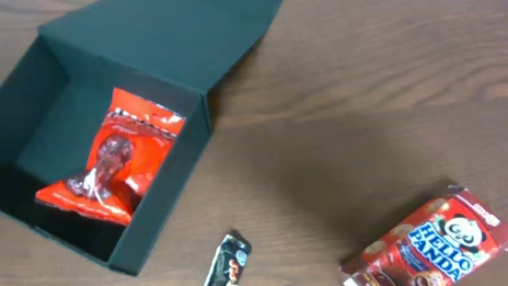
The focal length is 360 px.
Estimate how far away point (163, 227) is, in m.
0.38
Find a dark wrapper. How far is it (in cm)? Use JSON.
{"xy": [233, 250], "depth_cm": 35.0}
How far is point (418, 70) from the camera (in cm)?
42.2
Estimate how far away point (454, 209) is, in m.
0.33
